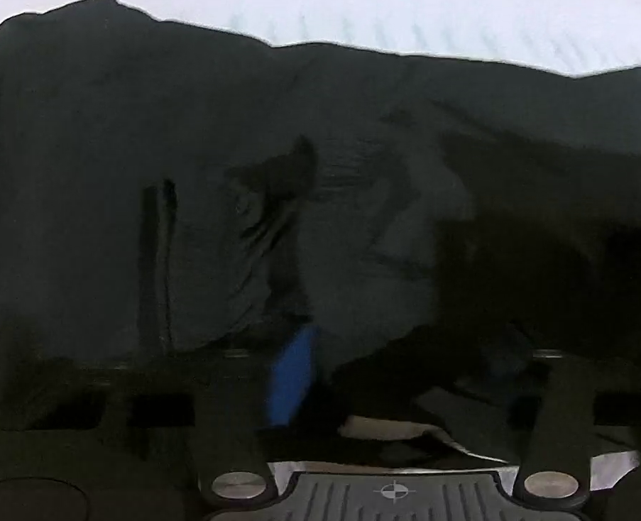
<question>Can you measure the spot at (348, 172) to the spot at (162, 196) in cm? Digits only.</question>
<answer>6.3</answer>
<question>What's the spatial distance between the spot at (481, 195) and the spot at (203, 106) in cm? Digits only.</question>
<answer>10.8</answer>
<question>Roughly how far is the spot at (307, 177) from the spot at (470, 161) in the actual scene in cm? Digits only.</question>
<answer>5.8</answer>
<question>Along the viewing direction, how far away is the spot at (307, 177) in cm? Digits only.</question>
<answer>17.6</answer>
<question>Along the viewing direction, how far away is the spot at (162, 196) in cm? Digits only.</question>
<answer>17.1</answer>
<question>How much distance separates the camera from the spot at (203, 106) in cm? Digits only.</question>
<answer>19.2</answer>
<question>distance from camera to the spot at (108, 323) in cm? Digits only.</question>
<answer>15.8</answer>
